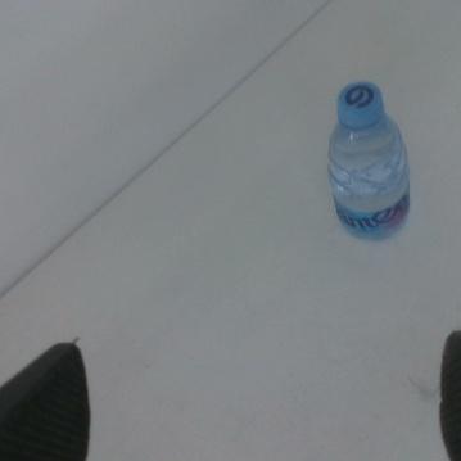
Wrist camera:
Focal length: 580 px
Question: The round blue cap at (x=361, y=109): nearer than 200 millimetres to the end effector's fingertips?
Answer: No

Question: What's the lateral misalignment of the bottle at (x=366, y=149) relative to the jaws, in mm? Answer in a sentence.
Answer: It's 84 millimetres to the right.

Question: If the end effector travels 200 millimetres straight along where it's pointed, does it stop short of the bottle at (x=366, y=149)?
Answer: Yes

